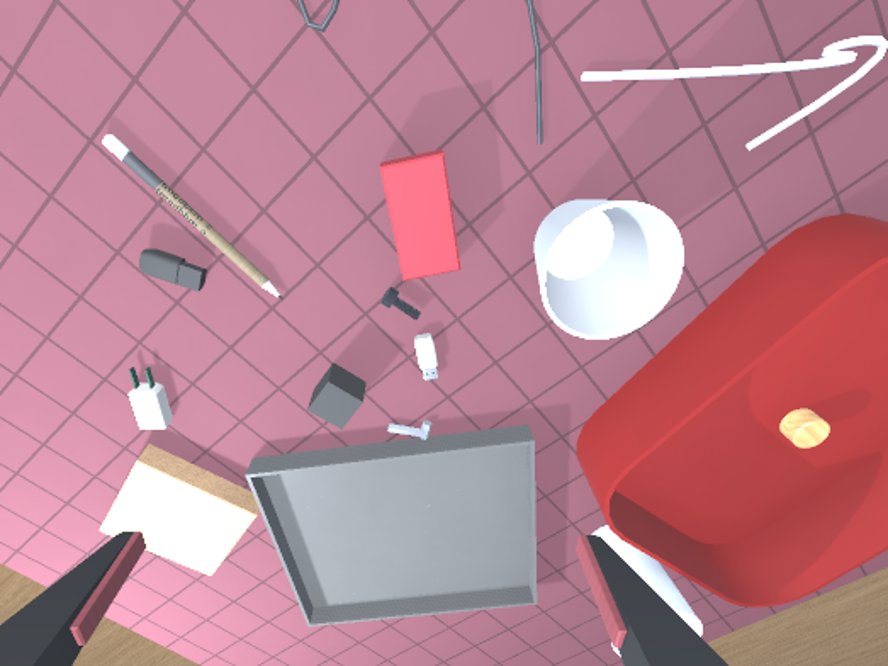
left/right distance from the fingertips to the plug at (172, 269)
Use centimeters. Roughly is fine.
Just about 16 centimetres to the left.
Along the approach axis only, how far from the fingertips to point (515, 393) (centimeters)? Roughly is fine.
About 30 centimetres.
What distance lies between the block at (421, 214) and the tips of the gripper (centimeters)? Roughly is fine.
Looks like 26 centimetres.
